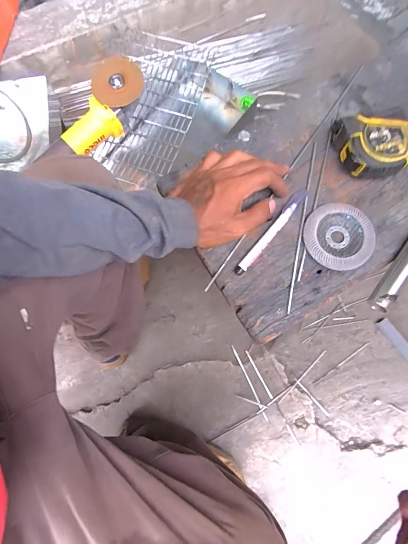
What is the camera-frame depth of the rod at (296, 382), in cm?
72.5
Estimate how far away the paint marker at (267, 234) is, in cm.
38.6
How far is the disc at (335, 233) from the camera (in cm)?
38.4
